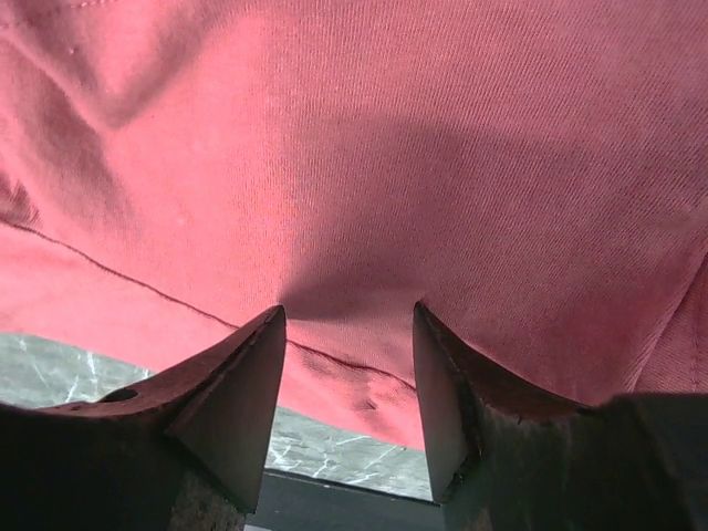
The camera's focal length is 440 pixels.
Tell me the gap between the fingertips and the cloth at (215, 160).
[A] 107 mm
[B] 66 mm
[B]
